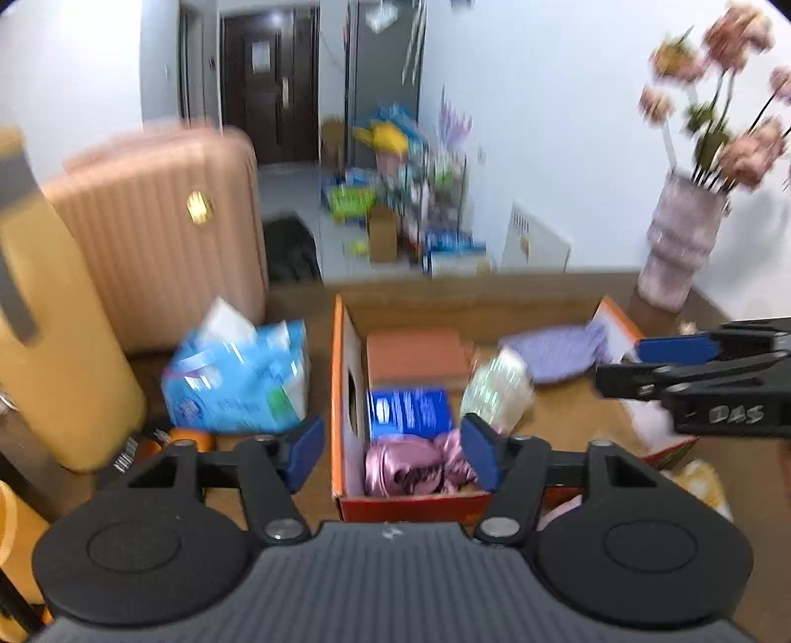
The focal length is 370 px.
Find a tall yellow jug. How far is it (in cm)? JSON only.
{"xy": [86, 362], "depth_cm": 23.3}
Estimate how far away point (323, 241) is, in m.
2.377
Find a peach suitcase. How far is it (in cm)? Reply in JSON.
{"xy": [160, 208], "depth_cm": 28.7}
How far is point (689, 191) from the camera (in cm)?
41.7
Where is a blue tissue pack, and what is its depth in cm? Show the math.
Pixel: (399, 411)
Edge pixels: (368, 415), (451, 413)
Apparent size = √((451 - 368)² + (415 - 413)²) = 83 px
True size ≈ 7.3 cm
Distance = focal length · true size / apparent size = 370 · 7.3 / 83 = 32.5 cm
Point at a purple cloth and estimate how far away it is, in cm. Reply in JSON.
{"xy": [558, 353], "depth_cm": 37.5}
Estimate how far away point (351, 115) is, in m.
2.451
